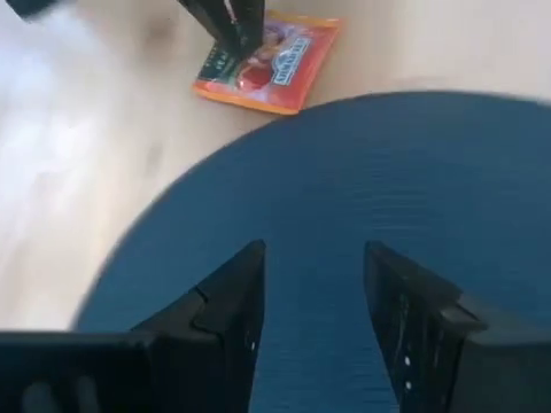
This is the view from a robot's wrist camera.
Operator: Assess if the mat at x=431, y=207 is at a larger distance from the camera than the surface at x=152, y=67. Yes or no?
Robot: no
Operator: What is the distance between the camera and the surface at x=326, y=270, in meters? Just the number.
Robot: 0.178
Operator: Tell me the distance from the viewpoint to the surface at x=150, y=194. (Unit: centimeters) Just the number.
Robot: 22.2
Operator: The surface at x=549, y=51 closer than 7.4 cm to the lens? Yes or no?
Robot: no
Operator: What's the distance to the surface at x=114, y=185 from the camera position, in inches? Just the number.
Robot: 9.1
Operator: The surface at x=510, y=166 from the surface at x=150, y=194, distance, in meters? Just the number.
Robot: 0.189
